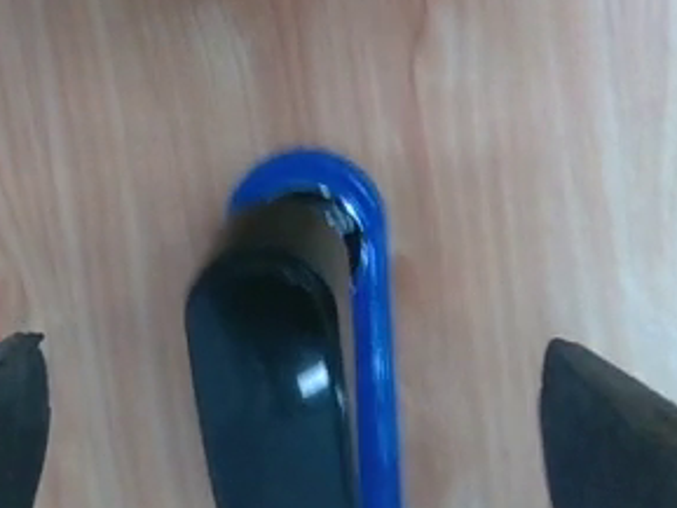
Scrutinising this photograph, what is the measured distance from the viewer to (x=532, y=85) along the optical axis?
0.23m

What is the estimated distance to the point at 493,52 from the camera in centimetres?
22.4

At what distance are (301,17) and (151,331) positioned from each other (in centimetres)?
8.2

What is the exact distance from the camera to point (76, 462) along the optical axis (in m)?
0.25

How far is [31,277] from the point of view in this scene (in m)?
0.24

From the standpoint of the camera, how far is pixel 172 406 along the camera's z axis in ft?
0.81

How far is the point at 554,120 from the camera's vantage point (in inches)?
8.89

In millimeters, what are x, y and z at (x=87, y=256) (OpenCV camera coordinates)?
(-60, 1, 241)

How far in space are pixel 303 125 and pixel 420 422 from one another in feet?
0.25

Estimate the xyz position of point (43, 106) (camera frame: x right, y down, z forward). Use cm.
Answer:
(-7.0, -3.5, 23.5)

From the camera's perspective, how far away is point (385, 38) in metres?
0.23

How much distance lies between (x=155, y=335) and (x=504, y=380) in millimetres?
83

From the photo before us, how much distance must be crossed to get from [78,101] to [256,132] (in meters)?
0.04

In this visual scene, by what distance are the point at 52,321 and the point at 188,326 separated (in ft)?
0.28

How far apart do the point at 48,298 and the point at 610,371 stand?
155 mm

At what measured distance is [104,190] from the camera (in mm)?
238

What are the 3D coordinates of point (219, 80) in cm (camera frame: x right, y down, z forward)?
(-2.8, -4.0, 23.1)

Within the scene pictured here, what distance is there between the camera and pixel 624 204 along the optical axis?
0.23 m
